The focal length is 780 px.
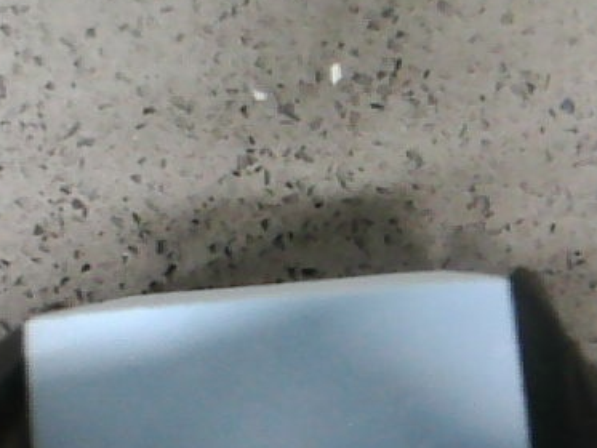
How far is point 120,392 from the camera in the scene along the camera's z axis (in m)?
0.090

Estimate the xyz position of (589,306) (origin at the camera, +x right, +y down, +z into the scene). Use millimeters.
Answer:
(55, 16, 150)

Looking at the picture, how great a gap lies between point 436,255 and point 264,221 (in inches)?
1.33

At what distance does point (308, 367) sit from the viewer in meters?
0.090

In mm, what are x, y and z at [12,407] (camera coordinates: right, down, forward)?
(-32, 21, 91)

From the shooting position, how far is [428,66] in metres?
0.153

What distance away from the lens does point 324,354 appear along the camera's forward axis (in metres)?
0.090

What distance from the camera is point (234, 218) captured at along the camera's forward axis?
152 mm

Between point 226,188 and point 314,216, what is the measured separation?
18 mm

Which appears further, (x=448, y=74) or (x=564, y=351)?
(x=448, y=74)

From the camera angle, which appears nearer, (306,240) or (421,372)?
(421,372)

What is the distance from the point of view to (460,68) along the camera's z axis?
0.501 ft

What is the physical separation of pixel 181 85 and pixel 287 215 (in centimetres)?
3.3

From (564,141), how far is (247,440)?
0.094m

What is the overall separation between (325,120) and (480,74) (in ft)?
0.104

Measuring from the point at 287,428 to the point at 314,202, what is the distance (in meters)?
0.069

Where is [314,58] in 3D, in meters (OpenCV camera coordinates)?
(0.003, -0.033, 0.154)

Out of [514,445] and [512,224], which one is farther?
[512,224]

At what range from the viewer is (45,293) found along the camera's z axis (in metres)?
0.153

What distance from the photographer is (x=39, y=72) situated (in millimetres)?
155

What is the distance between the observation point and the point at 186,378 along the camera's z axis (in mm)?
90
